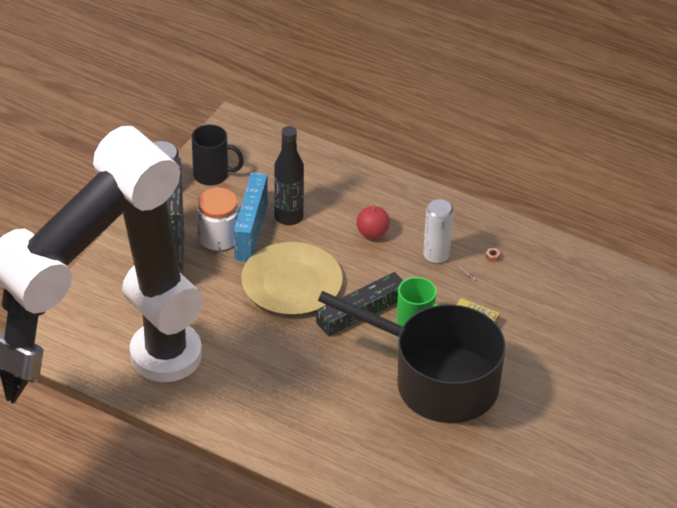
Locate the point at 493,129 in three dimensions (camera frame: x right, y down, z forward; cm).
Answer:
(40.5, -32.6, 535.0)

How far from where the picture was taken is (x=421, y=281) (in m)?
3.969

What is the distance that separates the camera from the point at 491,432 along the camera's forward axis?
12.478 ft

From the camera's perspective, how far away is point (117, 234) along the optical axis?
13.637 feet

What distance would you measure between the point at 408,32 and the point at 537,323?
70.87 inches

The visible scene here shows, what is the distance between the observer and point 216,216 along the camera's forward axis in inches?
159.79

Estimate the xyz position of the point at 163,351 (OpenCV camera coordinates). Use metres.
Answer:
(-0.329, 0.184, 3.853)

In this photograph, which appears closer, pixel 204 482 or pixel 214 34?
pixel 204 482

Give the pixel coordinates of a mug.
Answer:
(212, 155)

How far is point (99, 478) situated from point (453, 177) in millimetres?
1286

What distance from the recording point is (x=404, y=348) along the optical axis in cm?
387.7

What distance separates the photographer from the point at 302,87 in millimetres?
5455

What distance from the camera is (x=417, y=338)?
3.905m

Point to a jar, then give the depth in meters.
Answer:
(217, 218), 4.063 meters

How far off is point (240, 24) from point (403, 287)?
185.7 centimetres

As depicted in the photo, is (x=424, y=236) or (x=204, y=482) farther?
(x=204, y=482)

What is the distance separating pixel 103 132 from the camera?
209.16 inches

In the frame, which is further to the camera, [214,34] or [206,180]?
[214,34]

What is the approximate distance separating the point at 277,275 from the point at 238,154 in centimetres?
30.0
